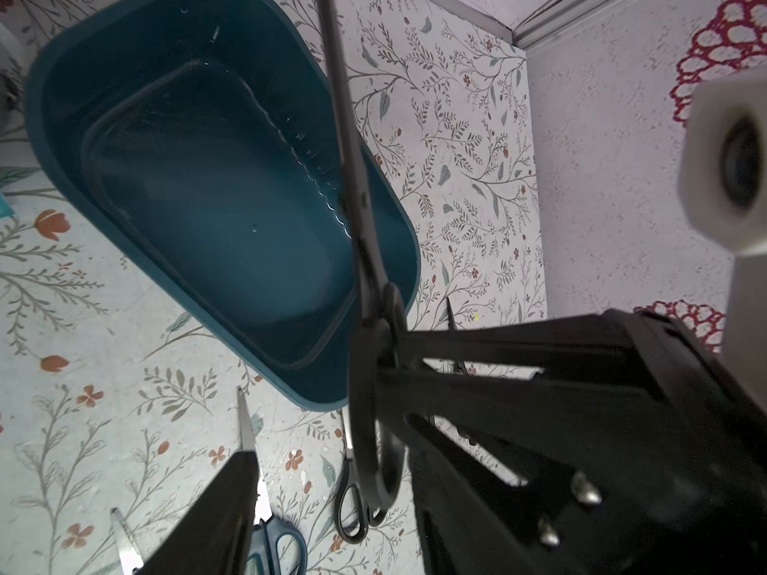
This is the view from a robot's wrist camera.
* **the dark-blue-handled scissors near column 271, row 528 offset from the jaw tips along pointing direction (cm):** 8.0
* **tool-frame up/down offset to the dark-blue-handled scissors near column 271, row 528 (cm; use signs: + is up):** -18.2
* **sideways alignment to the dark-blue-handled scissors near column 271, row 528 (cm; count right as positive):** -5.5
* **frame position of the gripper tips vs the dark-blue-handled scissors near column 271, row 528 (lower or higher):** higher
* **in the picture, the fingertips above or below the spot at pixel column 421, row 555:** above
